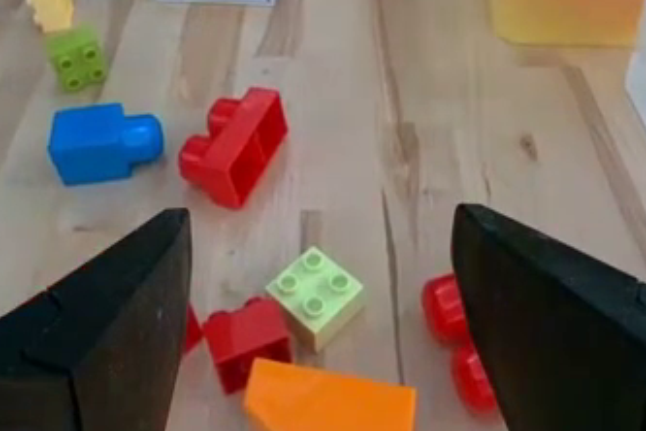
Q1. If objects in the photo were listed from top to bottom, which of the green block at column 315, row 290 or the orange wedge block at column 328, row 418 would come later?
A1. the orange wedge block

Q2. Suppose a cable pulls the blue block at column 105, row 140 and the orange wedge block at column 328, row 418 toward the lens at the same speed. Does the blue block at column 105, row 140 arrive first?
A2. no

Q3. Which direction, right or left, should a viewer glance to move from the orange wedge block at column 328, row 418 over to the blue block at column 105, row 140 in this picture?
A3. left

Q4. Which side of the photo is the blue block at column 105, row 140 not on, right or left?
A4. right

Q5. In standard pixel coordinates, does the red block at column 226, row 158 have a smaller x-coordinate than the orange wedge block at column 328, row 418?
A5. yes

